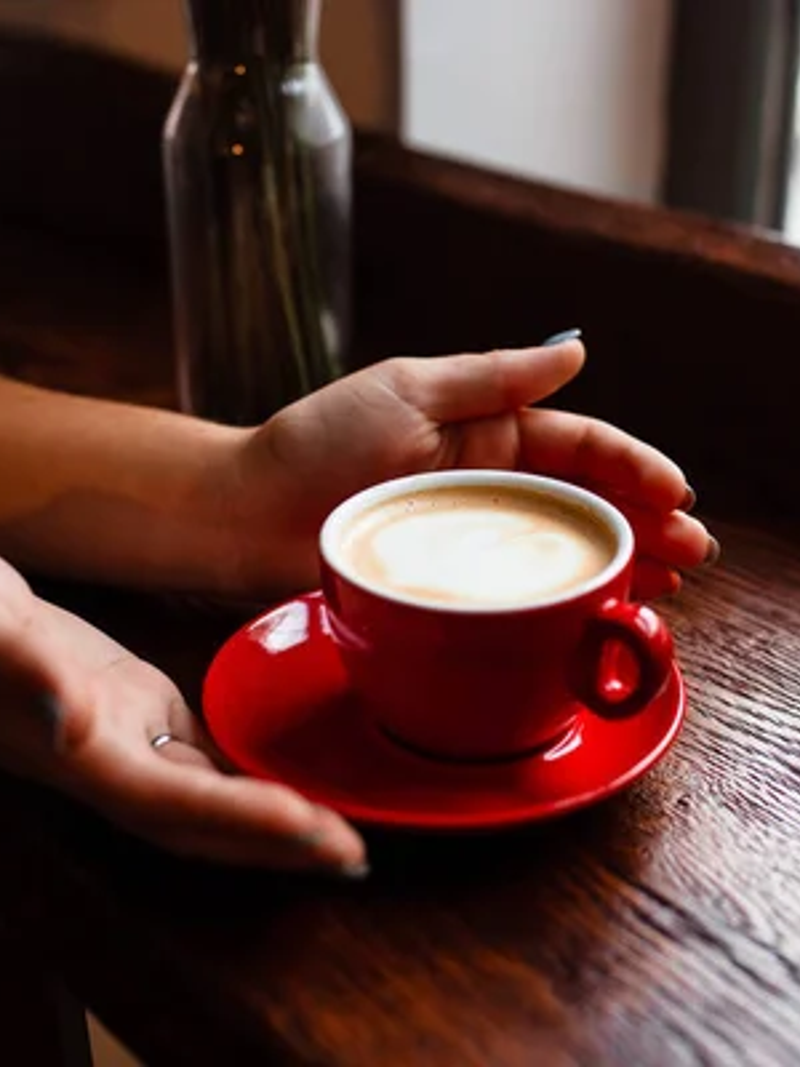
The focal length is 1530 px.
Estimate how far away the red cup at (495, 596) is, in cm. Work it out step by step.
Edge pixels: (330, 627), (667, 627)
Real size ≈ 11.2 cm
Apparent size = 667 - 330 = 337 px
Depth = focal length × real size / apparent size = 1530 × 11.2 / 337 = 50.8 cm
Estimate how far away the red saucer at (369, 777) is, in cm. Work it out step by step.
Edge pixels: (205, 674), (654, 765)
Real size ≈ 15.8 cm
Apparent size = √((654 - 205)² + (765 - 674)²) = 458 px
Depth = focal length × real size / apparent size = 1530 × 15.8 / 458 = 52.8 cm
